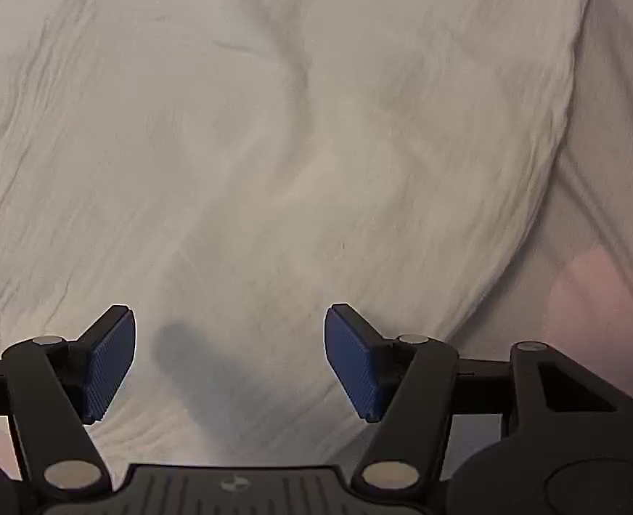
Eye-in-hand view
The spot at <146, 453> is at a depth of 22.6 cm.
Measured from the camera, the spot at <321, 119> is 23.0 cm away.
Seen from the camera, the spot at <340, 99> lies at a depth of 23.0 cm.
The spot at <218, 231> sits 23.3 cm from the camera.
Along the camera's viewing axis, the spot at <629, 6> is 20.9 cm out.
